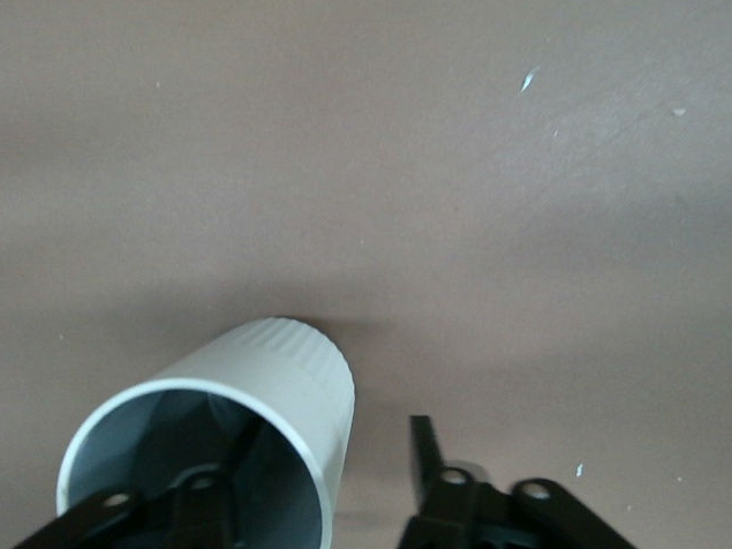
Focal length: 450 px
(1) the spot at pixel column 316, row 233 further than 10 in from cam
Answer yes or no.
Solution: no
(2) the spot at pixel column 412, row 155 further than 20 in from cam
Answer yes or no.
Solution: no
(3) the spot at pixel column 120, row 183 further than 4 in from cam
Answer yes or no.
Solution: yes
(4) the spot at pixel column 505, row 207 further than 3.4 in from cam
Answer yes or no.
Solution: yes
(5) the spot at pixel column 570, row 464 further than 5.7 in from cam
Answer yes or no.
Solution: yes
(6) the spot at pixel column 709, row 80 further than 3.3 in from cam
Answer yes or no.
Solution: yes
